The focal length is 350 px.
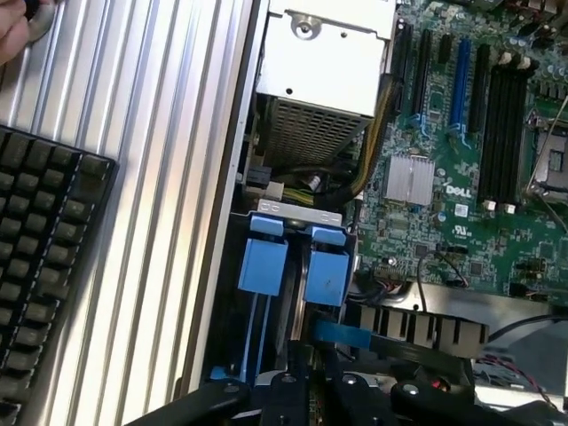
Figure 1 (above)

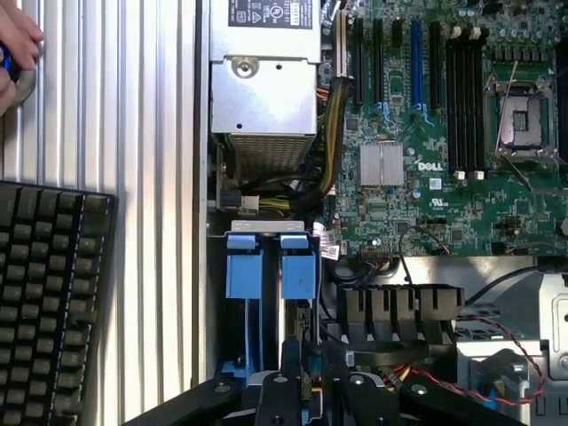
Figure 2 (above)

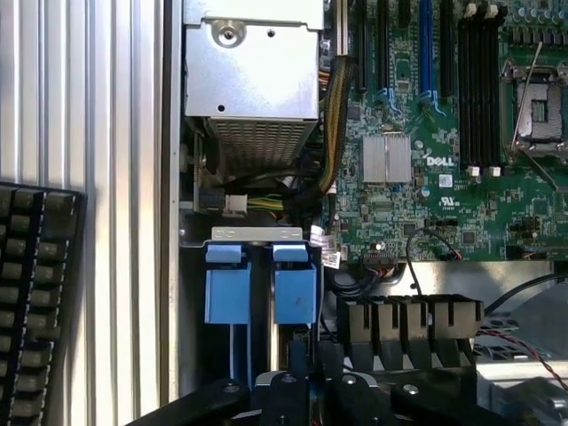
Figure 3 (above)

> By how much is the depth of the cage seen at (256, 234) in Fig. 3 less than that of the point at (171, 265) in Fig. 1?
6.1 inches.
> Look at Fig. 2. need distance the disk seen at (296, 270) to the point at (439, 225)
8.3 inches.
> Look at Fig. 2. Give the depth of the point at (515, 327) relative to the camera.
11.8 inches.
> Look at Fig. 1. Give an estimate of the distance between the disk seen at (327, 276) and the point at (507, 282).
9.9 inches.
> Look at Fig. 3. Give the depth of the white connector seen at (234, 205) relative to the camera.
8.6 inches.
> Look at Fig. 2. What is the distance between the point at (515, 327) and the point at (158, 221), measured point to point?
13.8 inches.
